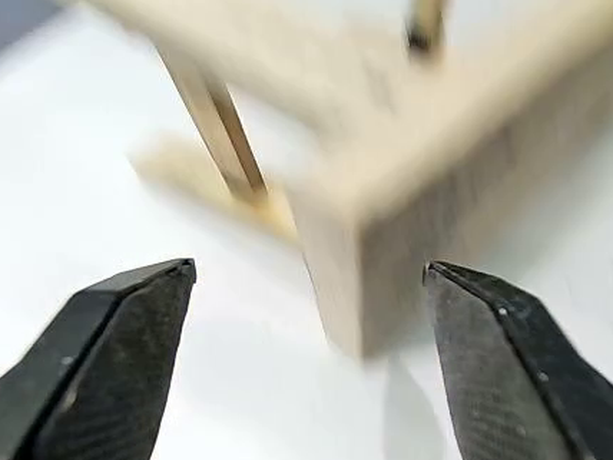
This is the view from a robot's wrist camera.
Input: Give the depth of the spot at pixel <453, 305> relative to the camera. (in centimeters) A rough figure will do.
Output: 8 centimeters
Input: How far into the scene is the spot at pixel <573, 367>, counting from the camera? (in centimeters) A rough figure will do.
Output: 6 centimeters
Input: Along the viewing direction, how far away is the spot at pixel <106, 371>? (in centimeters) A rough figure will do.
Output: 6 centimeters
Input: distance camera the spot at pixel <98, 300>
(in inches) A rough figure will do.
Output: 3 inches
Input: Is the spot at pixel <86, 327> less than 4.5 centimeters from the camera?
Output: no
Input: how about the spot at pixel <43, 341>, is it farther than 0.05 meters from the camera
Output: yes
